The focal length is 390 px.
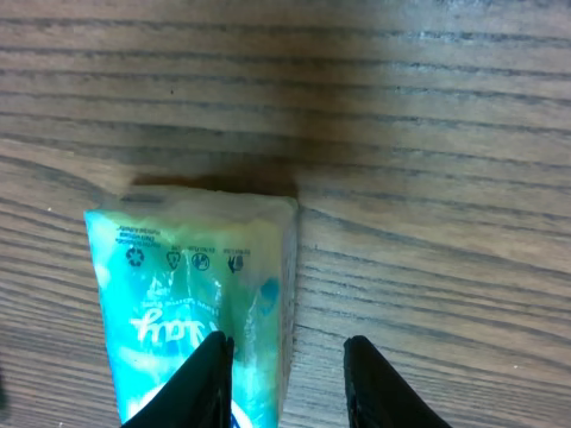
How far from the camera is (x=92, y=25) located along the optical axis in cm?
10.5

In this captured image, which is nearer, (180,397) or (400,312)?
(180,397)

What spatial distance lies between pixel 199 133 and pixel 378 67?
2.08 inches

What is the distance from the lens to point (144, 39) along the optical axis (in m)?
0.104

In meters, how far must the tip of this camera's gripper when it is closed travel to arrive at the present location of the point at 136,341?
0.042

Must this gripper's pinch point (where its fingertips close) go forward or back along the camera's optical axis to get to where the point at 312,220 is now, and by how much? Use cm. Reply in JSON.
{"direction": "forward", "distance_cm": 2.2}

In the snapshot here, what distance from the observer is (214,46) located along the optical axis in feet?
0.337

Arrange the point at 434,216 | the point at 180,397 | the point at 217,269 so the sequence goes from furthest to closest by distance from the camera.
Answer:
1. the point at 434,216
2. the point at 217,269
3. the point at 180,397

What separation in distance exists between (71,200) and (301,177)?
0.242 ft

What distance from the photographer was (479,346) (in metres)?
0.126

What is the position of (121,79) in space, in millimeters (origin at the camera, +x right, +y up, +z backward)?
(-46, 38, -109)

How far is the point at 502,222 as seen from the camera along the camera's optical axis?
0.110 meters

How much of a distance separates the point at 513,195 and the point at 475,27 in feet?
0.154

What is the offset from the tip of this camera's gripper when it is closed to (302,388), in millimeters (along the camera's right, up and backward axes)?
(3, -30, -47)

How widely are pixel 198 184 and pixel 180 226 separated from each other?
0.093 ft

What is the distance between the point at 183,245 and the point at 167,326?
0.022 metres

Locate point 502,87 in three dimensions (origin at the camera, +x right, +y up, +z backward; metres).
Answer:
(0.057, 0.033, -0.098)

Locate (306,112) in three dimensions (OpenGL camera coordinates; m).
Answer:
(0.006, 0.028, -0.106)

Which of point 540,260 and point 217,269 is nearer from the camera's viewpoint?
point 217,269

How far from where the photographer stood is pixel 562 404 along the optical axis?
0.430 ft

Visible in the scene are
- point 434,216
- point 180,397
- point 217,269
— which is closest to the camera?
point 180,397

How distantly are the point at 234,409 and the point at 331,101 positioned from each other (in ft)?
0.280

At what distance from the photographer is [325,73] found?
0.102m

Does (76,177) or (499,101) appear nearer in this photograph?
(499,101)

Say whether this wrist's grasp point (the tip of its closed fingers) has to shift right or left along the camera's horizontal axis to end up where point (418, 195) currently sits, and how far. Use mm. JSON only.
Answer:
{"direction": "right", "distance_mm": 35}

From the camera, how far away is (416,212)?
0.112m

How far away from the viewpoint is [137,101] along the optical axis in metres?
0.111
